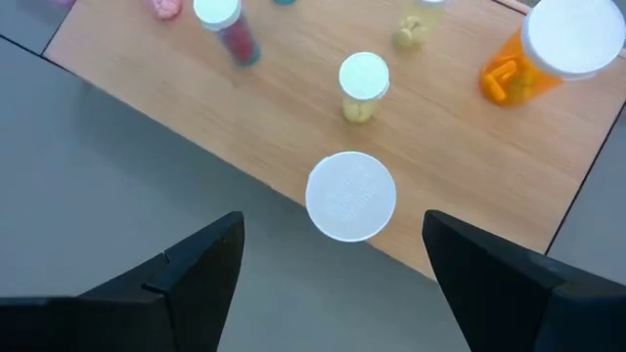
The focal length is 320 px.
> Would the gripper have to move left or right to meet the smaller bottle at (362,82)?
Right
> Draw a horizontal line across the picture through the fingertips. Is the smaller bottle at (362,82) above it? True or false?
True
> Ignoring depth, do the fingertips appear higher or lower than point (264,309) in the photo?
Higher
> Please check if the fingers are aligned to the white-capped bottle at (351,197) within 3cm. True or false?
True
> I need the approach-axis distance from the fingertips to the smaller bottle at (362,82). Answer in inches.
3.0in
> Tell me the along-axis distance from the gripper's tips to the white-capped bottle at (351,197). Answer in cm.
4.6cm
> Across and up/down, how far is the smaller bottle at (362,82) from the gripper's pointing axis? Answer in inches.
Right 0.7in, up 1.7in
